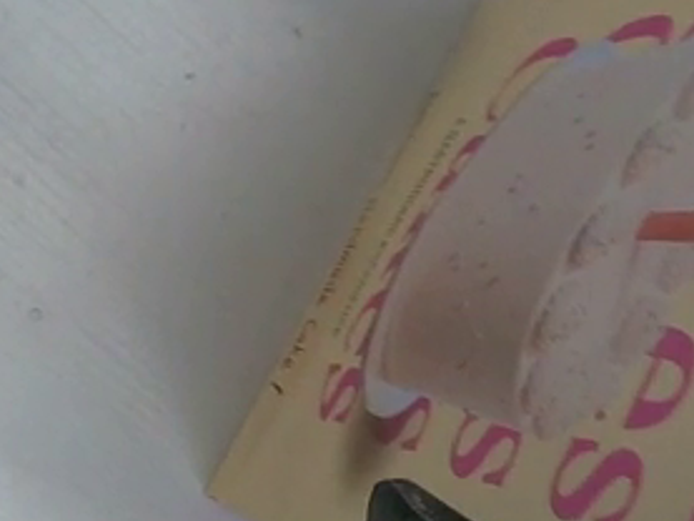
**Camera-wise, the spot at pixel (640, 364) or the spot at pixel (264, 111), which is closer?**
spot at pixel (640, 364)

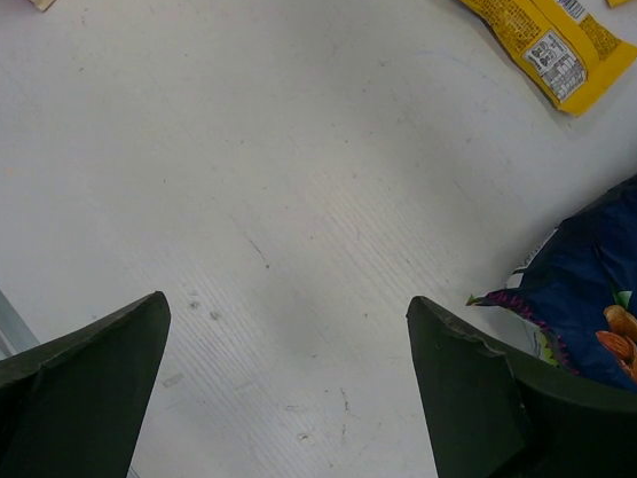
**Camera-wise, the spot at pixel (410, 107) or the spot at pixel (93, 368), which is closer?**
spot at pixel (93, 368)

